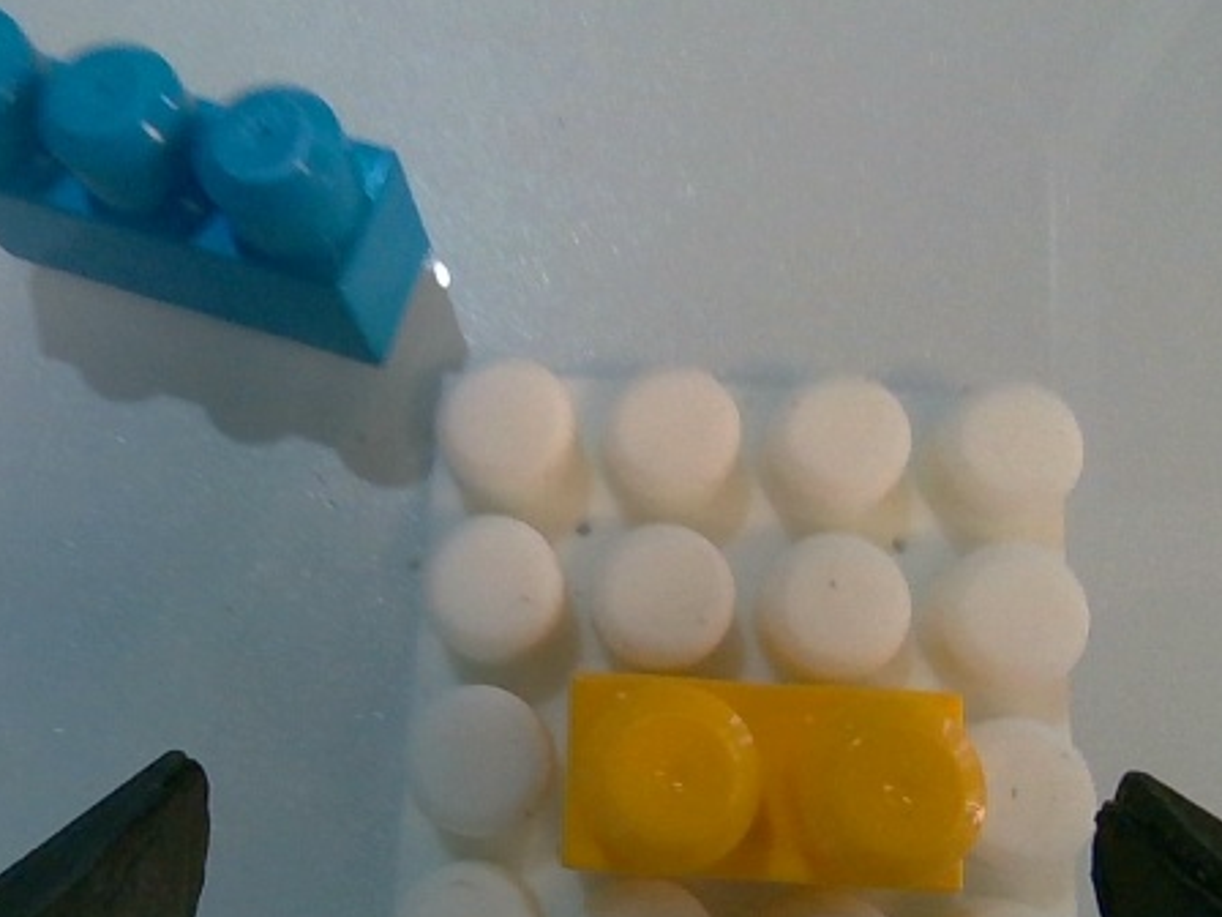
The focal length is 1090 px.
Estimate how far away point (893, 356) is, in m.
0.27
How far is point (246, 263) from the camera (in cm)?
22.2
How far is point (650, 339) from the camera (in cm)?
26.3
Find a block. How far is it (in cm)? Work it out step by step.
Position in the image: (770, 779)
Endpoints: (569, 771), (982, 798)
Span in pixels = √((982 − 569)² + (798 − 771)²) = 414 px
True span ≈ 6.2 cm
Depth = focal length × true span ÷ span in pixels = 1090 × 6.2 ÷ 414 = 16.3 cm
